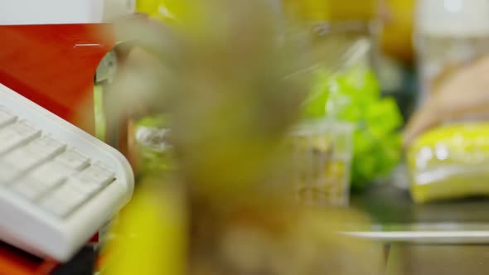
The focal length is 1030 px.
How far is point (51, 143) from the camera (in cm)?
69.8
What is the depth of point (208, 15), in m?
0.628
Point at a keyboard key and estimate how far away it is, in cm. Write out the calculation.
Location: (63, 201)
Opposite edges: (41, 205), (87, 195)
Size in the image = √((87 − 41)² + (205 − 195)²) = 47 px
Actual size ≈ 3.0 cm
Depth = focal length × actual size / size in the image = 1030 × 3.0 / 47 = 65.7 cm
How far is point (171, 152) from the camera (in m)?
0.637
